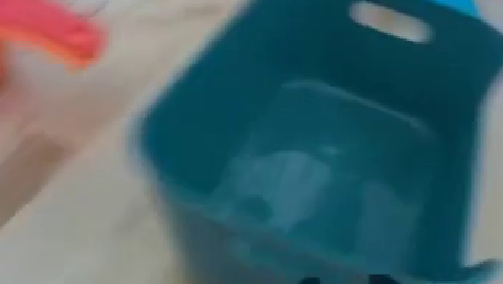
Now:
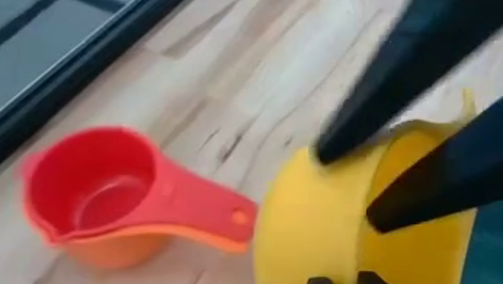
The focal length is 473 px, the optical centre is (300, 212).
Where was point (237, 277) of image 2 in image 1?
[83, 116]
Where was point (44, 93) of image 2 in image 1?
out of view
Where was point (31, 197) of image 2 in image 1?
out of view
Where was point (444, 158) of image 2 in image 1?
moved
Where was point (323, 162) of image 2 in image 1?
moved
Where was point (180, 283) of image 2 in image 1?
[15, 119]
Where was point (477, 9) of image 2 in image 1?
moved
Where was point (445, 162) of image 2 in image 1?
moved
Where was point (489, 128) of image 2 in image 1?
moved
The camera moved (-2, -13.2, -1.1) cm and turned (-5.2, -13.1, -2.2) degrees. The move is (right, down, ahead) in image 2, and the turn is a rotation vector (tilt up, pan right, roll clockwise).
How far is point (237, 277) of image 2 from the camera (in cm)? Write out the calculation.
In image 1: (83, 116)
Lens distortion: small
With the camera's turn undone = (83, 116) rotated by (5.2, 13.1, 2.2) degrees = (204, 73)
Shift in y = 73 - 277 = -204 px
Pixels from centre = 73 - 212 = -139 px
Depth = (focal length * move down - pixels from centre * move ahead) / shift = (473 * (-13.2) - (-139) * (-1.1)) / (-204) = (-6243.6 - 152.9) / (-204) = -6396.5 / (-204) = 31.4 cm
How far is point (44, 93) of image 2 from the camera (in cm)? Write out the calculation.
In image 1: out of view, so can't triangulate
Depth: about 37.3 cm
